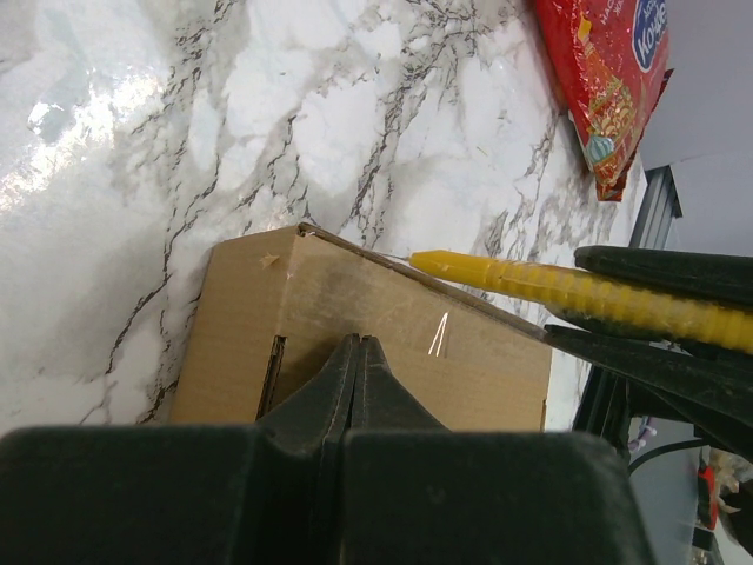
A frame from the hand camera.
The approach-axis offset between the TCP and the red snack bag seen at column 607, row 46 is 0.29 meters.
Compared with the fingertips, the red snack bag sits off to the side by 0.19 meters right.
The box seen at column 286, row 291 lies to the gripper's left.
